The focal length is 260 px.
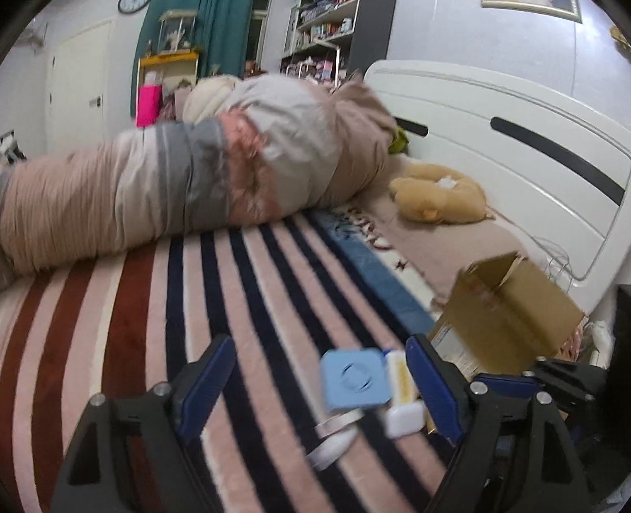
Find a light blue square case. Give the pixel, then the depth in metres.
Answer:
(355, 382), 0.276 metres

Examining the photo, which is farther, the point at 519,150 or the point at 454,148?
the point at 454,148

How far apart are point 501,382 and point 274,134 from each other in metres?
0.534

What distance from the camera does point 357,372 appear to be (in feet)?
0.946

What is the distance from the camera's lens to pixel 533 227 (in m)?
0.564

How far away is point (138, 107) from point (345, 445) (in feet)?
9.018

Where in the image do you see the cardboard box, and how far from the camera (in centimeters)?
(508, 318), 18.8 centimeters

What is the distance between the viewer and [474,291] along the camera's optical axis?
0.745ft

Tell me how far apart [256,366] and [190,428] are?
261 millimetres

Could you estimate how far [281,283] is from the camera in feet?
1.472

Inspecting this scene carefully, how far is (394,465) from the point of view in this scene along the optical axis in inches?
8.12

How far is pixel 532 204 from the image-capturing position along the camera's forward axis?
0.557 m

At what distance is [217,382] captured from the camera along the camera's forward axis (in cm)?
8.9

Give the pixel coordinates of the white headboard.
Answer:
(529,144)

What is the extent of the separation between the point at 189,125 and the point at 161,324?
0.432 metres

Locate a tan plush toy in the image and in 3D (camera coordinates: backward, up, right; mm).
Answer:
[442, 198], at (-527, 137, 293)

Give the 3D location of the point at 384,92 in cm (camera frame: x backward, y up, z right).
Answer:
(-109.7, 86.3, 35.4)

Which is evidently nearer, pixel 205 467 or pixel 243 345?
pixel 205 467

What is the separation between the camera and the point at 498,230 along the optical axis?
515mm

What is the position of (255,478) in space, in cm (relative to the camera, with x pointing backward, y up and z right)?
(-18.1, -22.7, -6.4)

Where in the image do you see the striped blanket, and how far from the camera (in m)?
[156,318], 0.335 m
